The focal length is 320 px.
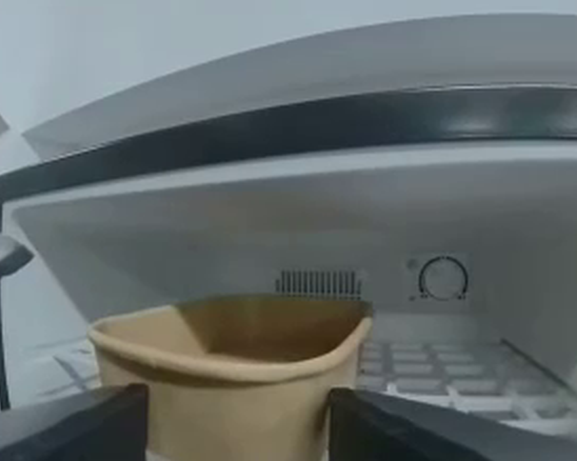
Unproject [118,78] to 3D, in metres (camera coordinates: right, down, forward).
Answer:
(-0.308, -0.289, 0.511)

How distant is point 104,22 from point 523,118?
0.75m

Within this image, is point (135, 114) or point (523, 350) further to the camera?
point (135, 114)

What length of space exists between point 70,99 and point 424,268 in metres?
0.71

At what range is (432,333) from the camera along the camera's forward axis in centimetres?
28.8

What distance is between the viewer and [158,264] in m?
0.34

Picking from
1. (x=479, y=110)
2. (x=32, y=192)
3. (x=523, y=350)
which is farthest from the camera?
(x=523, y=350)

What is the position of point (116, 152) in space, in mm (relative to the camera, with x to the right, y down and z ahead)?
(-86, -41, 145)

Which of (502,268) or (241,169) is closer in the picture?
(241,169)

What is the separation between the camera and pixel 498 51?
1.413ft

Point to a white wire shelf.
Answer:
[468, 375]

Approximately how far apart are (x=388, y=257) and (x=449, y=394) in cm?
15.4

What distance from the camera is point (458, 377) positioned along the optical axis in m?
0.19

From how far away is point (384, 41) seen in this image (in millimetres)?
427

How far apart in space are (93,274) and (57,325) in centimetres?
5.5

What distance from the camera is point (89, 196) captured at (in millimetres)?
150

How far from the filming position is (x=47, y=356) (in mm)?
198

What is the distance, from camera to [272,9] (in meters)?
0.43
